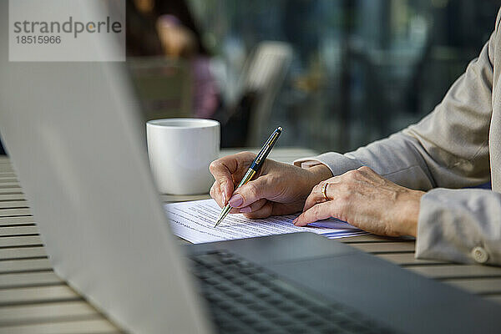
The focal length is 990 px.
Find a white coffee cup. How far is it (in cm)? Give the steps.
Pixel: (183, 154)
Endpoints: (182, 194), (183, 118)
Size in the image = √((183 - 182)² + (194 - 118)²) = 76 px
Real size ≈ 10.2 cm
Distance = focal length · real size / size in the image = 990 · 10.2 / 76 = 132.9 cm
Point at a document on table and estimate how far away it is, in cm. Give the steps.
Pixel: (240, 226)
Endpoints: (169, 220), (366, 233)
Size in the image = √((366 - 169)² + (233 - 220)²) = 197 px
Real size ≈ 22.9 cm
Distance = focal length · real size / size in the image = 990 · 22.9 / 197 = 115.1 cm
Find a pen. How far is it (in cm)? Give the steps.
Pixel: (253, 168)
Endpoints: (215, 227), (280, 126)
Size in the image = √((280 - 215)² + (227 - 126)²) = 120 px
Real size ≈ 14.7 cm
Distance = focal length · real size / size in the image = 990 · 14.7 / 120 = 121.3 cm
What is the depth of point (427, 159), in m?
1.358
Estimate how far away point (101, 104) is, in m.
0.725
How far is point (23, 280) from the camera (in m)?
0.964
